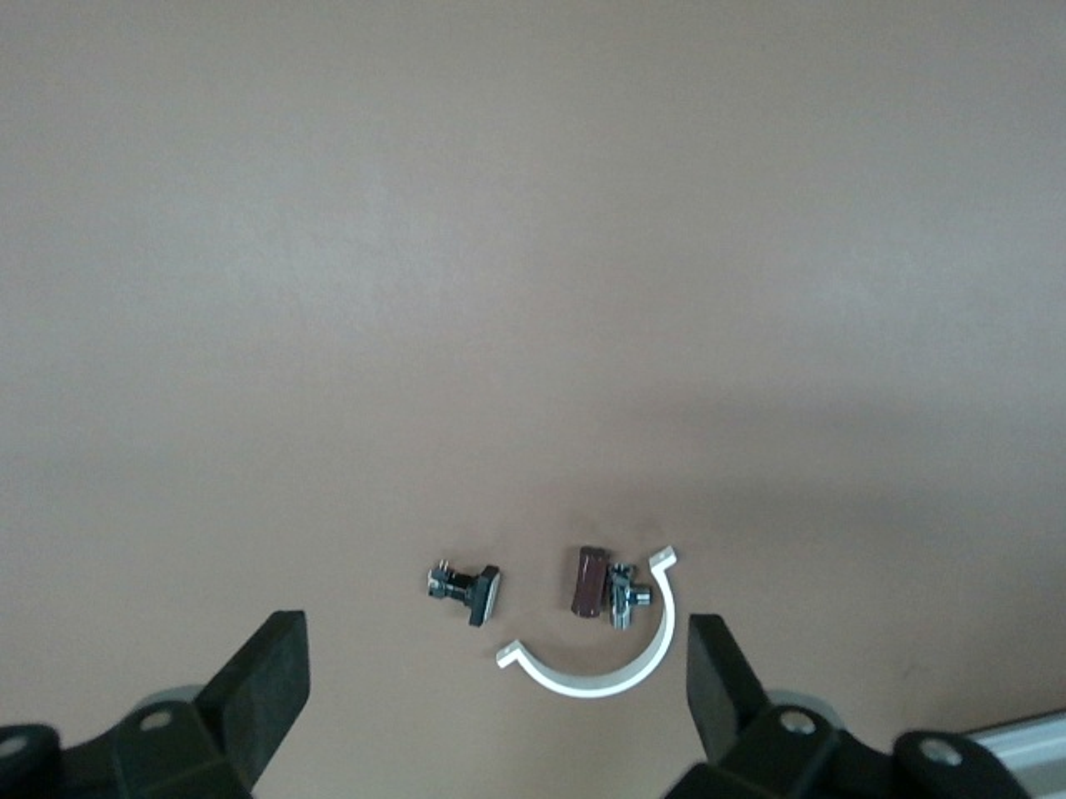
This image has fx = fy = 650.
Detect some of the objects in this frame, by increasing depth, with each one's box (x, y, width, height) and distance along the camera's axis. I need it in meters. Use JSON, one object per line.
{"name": "dark brown knob", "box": [571, 546, 39, 72], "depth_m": 0.598}
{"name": "white curved plastic handle", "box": [496, 546, 180, 153], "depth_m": 0.622}

